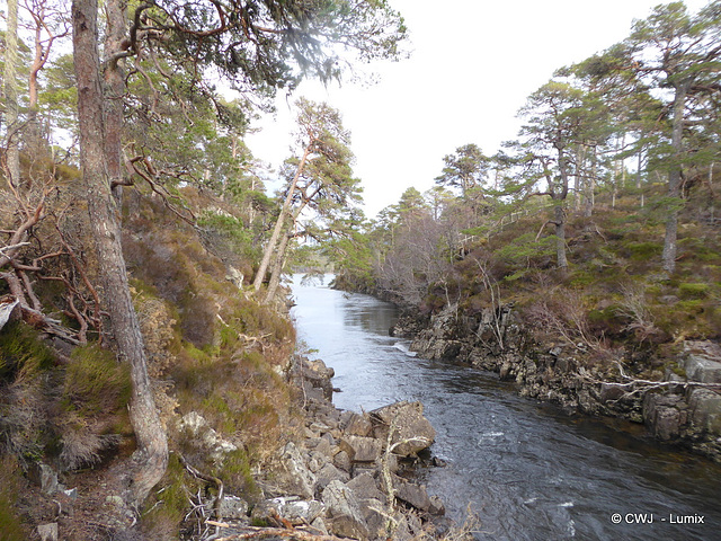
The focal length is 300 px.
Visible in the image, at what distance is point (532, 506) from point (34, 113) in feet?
51.7

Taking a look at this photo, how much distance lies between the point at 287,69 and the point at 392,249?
39.5 m

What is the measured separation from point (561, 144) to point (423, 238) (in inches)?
555

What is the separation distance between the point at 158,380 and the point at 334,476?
176 inches

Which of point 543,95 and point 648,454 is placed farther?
point 543,95

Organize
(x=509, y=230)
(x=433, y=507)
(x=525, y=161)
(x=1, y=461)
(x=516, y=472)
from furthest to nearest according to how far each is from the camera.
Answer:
1. (x=509, y=230)
2. (x=525, y=161)
3. (x=516, y=472)
4. (x=433, y=507)
5. (x=1, y=461)

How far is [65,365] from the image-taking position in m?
3.92

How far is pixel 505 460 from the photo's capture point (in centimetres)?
962

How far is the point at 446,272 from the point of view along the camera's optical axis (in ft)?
89.8

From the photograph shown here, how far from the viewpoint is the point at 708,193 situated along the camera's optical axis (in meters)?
16.3

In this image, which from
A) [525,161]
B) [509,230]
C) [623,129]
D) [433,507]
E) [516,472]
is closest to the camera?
[433,507]

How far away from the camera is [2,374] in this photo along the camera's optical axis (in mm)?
3350

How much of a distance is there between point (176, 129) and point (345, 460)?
9912 millimetres

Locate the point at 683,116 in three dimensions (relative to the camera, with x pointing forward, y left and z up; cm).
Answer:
(1473, -1560, 743)

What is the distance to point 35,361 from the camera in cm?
354

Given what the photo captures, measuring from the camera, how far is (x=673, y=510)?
7348 millimetres

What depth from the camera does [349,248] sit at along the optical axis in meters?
16.7

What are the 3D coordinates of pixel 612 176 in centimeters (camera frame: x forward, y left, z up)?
(3506, -2897, 1082)

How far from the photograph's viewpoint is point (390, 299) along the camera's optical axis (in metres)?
49.5

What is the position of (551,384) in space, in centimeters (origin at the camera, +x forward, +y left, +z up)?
(1407, -882, -528)

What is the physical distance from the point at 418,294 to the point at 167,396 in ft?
87.6

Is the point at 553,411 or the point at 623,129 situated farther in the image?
the point at 623,129

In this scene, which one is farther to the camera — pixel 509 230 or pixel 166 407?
pixel 509 230
